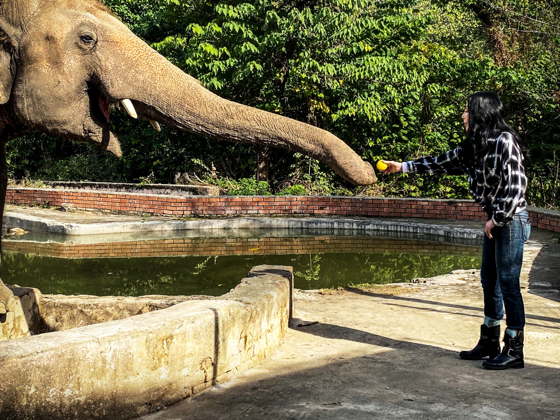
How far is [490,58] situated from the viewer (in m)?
17.0

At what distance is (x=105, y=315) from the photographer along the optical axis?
533 centimetres

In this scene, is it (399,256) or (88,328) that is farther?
(399,256)

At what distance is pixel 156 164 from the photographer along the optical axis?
18.2 metres

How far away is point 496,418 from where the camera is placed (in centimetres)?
344

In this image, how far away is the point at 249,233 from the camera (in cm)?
1274

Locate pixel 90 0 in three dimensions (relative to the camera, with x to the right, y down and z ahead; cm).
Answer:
(-118, -131, 406)

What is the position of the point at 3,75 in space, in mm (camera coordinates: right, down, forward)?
(-1638, -799, 3878)

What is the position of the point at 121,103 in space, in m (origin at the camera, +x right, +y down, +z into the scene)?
(-0.96, -0.65, 3.97)

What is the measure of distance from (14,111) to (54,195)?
38.2 ft

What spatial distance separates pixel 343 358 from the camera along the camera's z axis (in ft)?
15.3

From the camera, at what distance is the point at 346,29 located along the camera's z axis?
1388 centimetres

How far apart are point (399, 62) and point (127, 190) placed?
730 centimetres

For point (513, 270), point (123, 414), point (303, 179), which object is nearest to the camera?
point (123, 414)

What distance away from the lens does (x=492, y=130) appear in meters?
4.37

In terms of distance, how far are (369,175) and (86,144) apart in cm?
1661

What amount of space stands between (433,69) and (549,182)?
3.98 metres

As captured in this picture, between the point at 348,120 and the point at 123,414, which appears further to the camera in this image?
the point at 348,120

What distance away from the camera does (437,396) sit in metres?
3.80

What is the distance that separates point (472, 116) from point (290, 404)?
2.24m

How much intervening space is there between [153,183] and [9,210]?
15.1ft

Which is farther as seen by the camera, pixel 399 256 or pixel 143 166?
pixel 143 166

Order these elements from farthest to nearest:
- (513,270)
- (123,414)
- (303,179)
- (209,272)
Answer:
(303,179) → (209,272) → (513,270) → (123,414)
